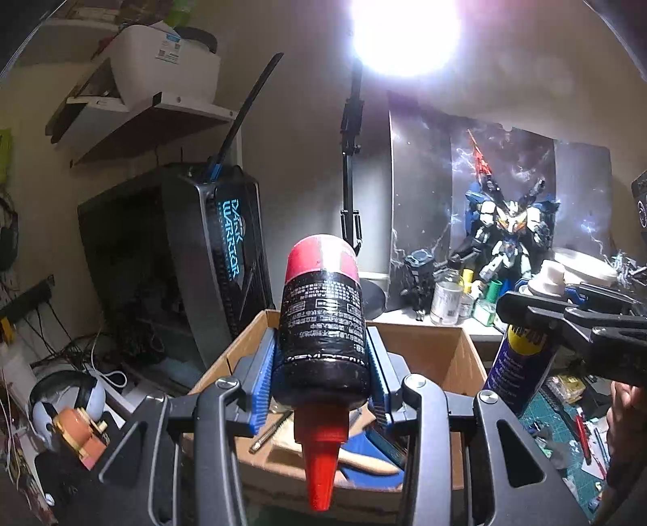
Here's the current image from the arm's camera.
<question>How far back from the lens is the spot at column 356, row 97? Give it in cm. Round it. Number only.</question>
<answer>34</answer>
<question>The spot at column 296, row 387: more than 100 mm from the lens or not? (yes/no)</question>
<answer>No</answer>
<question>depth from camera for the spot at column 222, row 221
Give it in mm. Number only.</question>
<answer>346</answer>
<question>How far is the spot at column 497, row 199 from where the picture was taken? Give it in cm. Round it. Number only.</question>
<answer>35</answer>
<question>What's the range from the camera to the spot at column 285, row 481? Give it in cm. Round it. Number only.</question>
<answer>16</answer>
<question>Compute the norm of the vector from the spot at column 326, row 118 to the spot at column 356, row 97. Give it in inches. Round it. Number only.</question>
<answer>4</answer>
